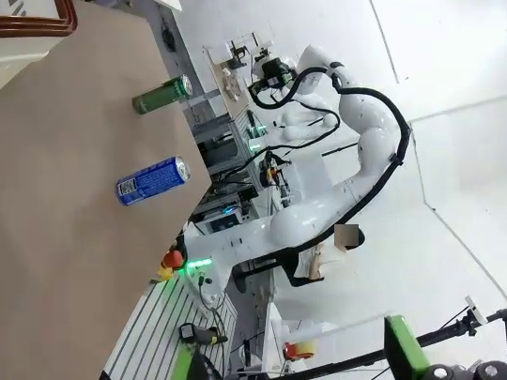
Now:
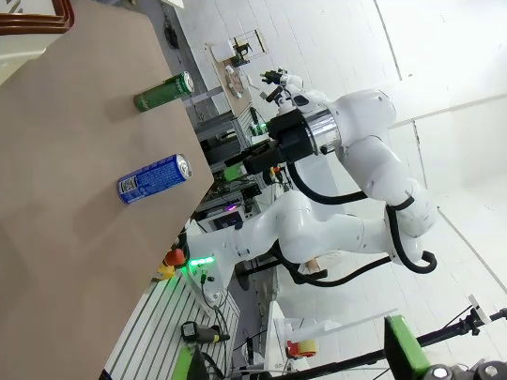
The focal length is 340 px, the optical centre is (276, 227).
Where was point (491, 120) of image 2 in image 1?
[487, 122]
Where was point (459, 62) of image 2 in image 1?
[456, 65]
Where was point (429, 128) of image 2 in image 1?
[425, 130]
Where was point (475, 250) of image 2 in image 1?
[472, 252]
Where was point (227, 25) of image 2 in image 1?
[225, 28]
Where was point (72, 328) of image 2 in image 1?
[72, 329]
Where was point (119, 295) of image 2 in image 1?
[118, 296]
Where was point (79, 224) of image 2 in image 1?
[79, 226]
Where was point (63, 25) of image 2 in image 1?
[66, 28]
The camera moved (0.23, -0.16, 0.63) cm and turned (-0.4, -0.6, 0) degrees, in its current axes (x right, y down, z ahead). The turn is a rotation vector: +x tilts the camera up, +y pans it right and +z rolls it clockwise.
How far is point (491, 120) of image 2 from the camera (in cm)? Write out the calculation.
In image 1: (487, 122)
Lens distortion: too large to triangulate
Estimated depth ~ 397.3 cm
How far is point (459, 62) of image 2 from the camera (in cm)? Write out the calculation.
In image 1: (456, 65)
Lens distortion: too large to triangulate
Estimated depth ~ 363.8 cm
